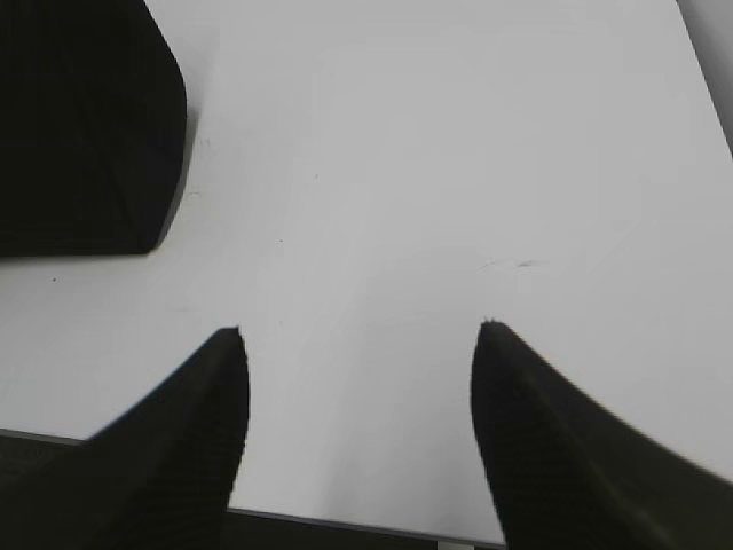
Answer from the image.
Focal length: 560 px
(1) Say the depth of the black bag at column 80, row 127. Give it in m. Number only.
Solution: 0.323
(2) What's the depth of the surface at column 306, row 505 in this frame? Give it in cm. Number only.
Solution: 30.7
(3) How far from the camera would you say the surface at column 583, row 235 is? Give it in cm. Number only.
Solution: 41.1
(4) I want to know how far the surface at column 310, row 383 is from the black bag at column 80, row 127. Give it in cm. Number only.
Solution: 20.0
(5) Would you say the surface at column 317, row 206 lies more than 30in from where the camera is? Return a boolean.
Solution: False
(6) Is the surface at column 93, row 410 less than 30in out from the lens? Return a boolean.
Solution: True
